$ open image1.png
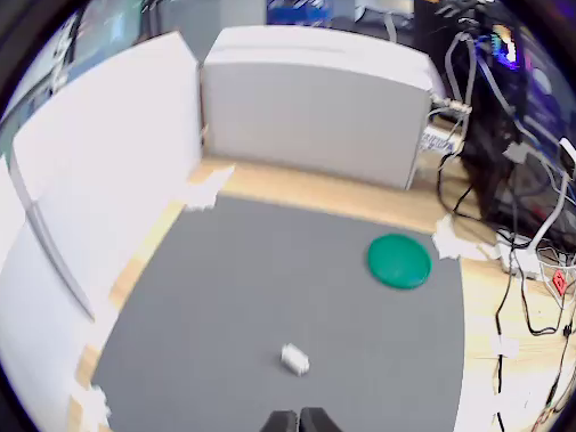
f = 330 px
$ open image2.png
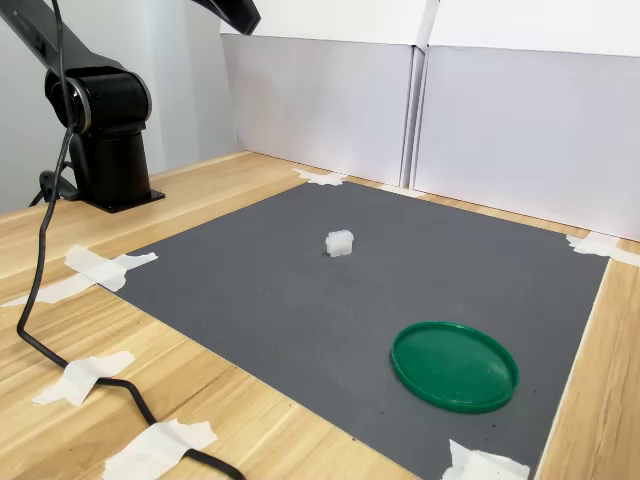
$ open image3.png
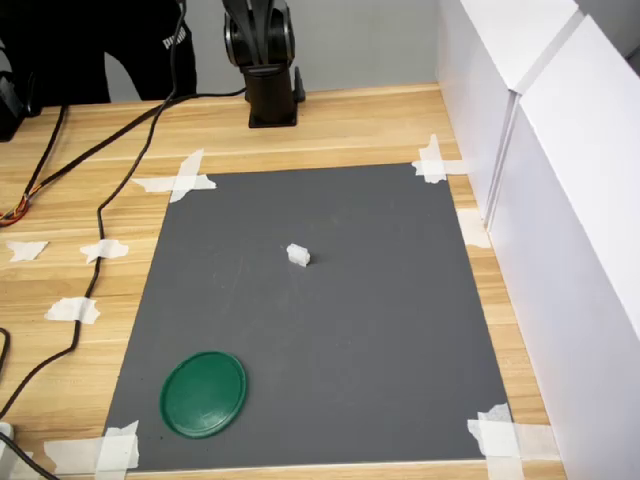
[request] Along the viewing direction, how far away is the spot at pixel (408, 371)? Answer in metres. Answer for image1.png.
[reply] Roughly 0.27 meters.
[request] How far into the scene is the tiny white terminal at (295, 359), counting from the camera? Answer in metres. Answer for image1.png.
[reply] Approximately 0.26 meters.
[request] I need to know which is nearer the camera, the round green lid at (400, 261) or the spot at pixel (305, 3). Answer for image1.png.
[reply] Pretty sure it's the round green lid at (400, 261).
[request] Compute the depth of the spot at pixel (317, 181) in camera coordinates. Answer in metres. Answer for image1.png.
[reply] It's 0.50 meters away.
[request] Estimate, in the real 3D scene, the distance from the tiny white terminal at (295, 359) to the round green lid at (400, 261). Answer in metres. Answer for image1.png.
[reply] I'd say 0.19 meters.
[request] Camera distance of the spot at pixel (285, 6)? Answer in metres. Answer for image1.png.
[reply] I'd estimate 3.78 meters.
